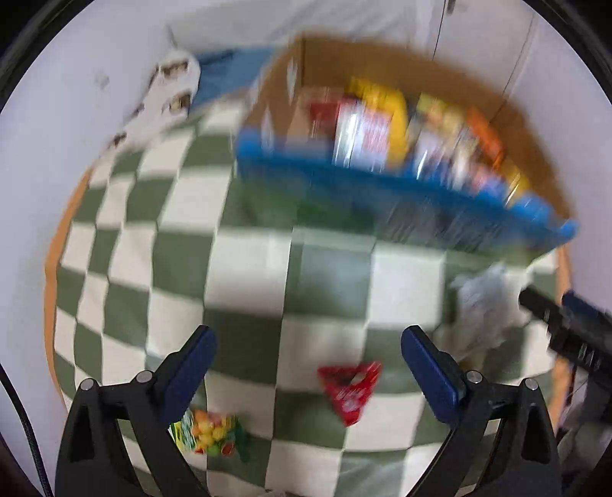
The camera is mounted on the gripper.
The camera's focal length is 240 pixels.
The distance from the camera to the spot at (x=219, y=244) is 21.3 centimetres.
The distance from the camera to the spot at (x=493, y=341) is 18.5 centimetres.
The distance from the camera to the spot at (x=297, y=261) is 20.7 centimetres.
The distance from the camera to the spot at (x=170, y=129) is 28.2 centimetres.
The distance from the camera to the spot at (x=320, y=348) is 19.1 centimetres.
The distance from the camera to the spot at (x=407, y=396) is 18.1 centimetres.
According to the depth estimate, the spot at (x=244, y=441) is 17.6 centimetres from the camera.
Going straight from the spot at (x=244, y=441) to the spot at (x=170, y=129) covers 42.9 centimetres.
